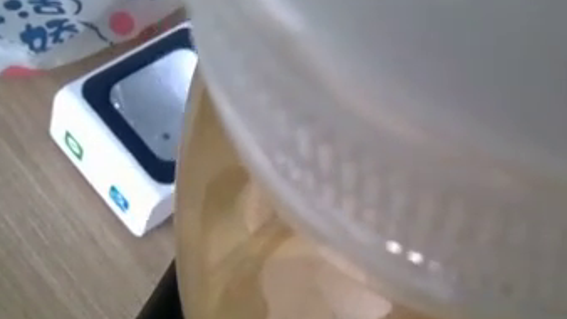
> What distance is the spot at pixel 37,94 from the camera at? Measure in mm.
Around 414 mm.
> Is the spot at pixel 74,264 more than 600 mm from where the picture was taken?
No.
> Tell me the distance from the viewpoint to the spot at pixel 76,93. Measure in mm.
Around 361 mm.
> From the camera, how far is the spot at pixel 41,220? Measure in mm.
Around 377 mm.
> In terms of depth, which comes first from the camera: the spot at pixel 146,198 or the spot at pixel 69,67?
The spot at pixel 146,198.
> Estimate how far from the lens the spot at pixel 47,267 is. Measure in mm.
Around 364 mm.
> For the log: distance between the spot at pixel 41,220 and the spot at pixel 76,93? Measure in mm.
Around 87 mm.
